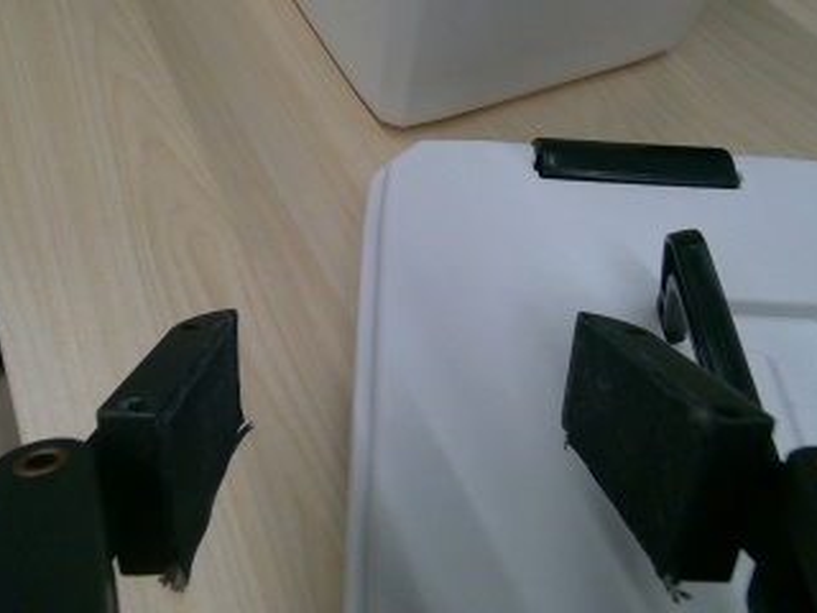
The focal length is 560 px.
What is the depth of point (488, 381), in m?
0.150
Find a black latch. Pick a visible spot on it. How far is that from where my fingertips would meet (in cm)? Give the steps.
Where the fingertips would meet: at (392, 338), depth ≈ 11.2 cm
Black latch: at (634, 162), depth ≈ 18.5 cm
Forward = object depth - fingertip depth = 18.5 - 11.2 = 7.3 cm
Right of the fingertips ≈ 8.7 cm
Down from the fingertips ≈ -5.5 cm
Straight-line distance = √(forward² + right² + down²) = √(7.3² + 8.7² + (-5.5)²) = 12.6 cm
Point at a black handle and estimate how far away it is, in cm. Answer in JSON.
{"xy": [708, 312], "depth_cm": 13.0}
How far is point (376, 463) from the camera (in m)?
0.139
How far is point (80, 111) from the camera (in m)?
0.229
